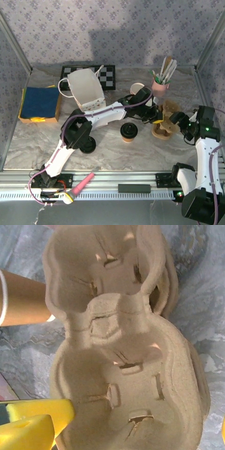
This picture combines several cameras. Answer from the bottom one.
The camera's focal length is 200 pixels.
The gap between the jaw tips and the tan pulp carrier at (125, 352) is about 0.071 meters.
